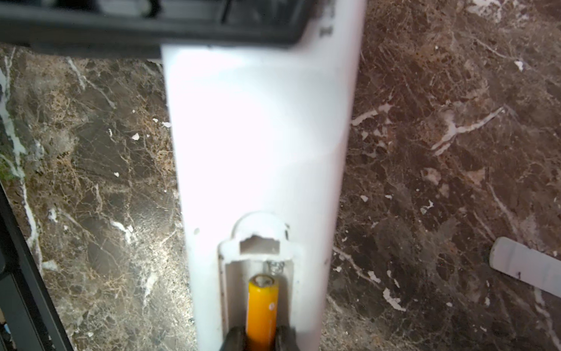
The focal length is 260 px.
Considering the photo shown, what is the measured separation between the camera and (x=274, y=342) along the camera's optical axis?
81 mm

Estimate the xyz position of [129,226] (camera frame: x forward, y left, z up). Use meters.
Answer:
(0.214, 0.135, -0.043)

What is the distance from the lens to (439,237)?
219 millimetres

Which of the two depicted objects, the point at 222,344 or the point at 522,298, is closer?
the point at 222,344

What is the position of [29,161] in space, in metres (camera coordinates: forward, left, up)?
(0.223, 0.239, 0.012)

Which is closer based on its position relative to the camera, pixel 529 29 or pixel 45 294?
pixel 45 294

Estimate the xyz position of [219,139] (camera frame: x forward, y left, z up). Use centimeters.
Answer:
(6.5, 1.6, 0.8)

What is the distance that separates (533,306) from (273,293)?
0.811 ft

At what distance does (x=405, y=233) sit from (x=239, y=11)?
0.21m

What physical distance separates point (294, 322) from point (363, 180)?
163mm

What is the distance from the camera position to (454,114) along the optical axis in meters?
0.24

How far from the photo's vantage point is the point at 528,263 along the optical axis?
21.4 centimetres

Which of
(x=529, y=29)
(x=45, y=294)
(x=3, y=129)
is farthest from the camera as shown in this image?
(x=529, y=29)

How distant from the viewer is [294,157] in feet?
0.22

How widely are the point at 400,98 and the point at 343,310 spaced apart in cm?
17.7

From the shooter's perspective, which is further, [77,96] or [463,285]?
[77,96]

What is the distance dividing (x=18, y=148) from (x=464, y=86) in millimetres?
414

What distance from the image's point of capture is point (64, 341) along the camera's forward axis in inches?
7.63

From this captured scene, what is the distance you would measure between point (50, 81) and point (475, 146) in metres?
0.40

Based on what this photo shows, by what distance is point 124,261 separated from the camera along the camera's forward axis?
0.683ft

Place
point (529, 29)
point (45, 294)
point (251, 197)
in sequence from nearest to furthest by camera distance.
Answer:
point (251, 197)
point (45, 294)
point (529, 29)

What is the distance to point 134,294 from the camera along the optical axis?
20.3 cm

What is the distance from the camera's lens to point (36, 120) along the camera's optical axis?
0.23m
